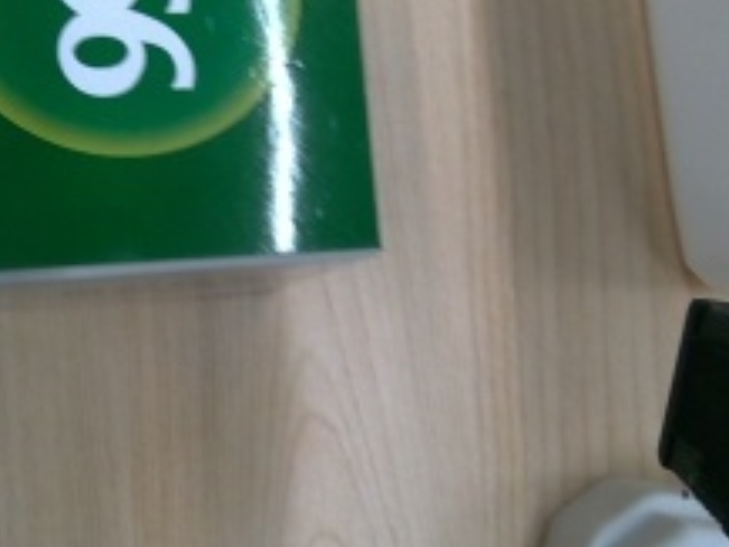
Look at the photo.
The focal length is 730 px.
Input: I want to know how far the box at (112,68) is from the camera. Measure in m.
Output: about 0.100 metres
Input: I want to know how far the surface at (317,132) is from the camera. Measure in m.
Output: about 0.110 metres
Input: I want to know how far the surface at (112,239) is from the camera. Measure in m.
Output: about 0.099 metres
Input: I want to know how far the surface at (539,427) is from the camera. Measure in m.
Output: about 0.204 metres
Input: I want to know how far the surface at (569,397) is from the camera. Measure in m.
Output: about 0.208 metres
